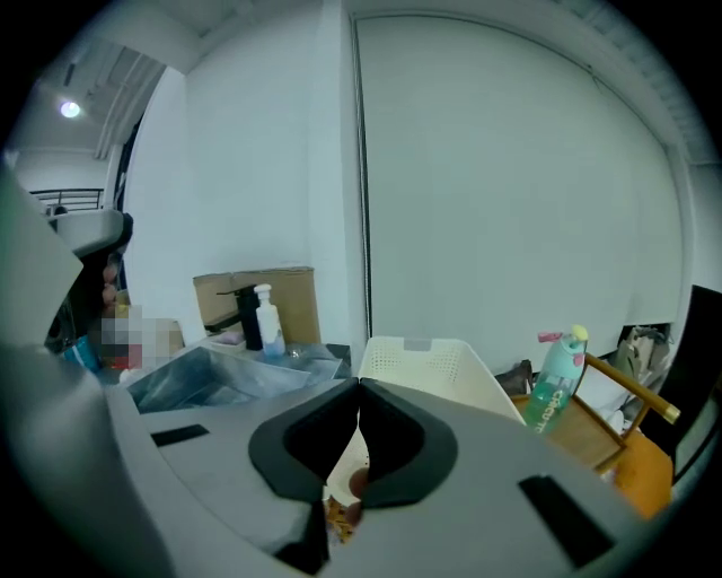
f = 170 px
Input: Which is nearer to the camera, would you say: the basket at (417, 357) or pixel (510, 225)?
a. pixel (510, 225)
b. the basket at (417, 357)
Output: b
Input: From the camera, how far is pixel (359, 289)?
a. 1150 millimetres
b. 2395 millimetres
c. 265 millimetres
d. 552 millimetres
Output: d
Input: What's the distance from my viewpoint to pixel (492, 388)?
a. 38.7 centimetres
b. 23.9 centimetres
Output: b
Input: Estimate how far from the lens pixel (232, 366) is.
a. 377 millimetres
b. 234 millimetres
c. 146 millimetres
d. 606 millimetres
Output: a
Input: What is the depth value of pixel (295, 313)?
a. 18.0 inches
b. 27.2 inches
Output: a
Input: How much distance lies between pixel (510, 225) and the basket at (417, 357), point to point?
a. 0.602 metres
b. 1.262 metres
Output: a
